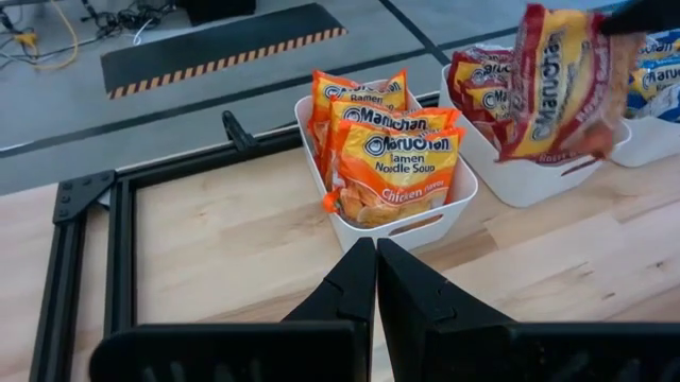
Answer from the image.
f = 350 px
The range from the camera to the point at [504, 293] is 35.3 cm.
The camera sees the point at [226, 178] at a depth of 42.4 cm.
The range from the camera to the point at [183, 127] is 154.8 cm.
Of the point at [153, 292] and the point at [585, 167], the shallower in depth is the point at [153, 292].
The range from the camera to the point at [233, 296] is 34.0 cm.
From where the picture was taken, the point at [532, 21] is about 26.2 cm away.
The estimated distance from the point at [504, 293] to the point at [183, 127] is 154.4 cm.
